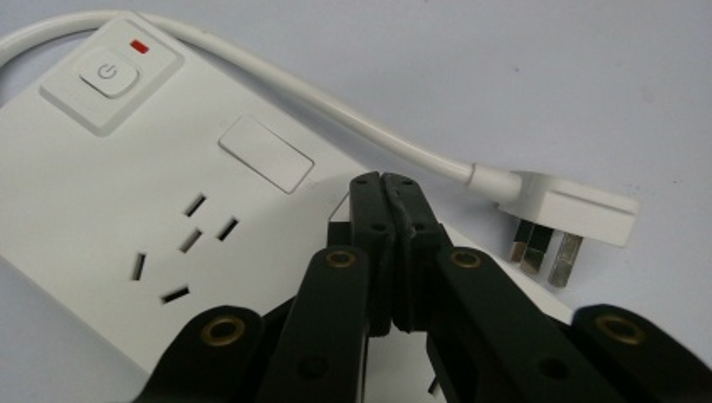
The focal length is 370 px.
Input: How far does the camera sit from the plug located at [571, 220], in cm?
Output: 11.5 centimeters.
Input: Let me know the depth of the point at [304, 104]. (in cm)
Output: 15.3 centimeters.
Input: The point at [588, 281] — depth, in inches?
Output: 5.6 inches.
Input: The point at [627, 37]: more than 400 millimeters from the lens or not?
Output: No.
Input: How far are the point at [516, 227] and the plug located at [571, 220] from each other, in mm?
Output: 32 millimeters.
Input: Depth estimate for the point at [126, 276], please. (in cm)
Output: 10.3 centimeters.
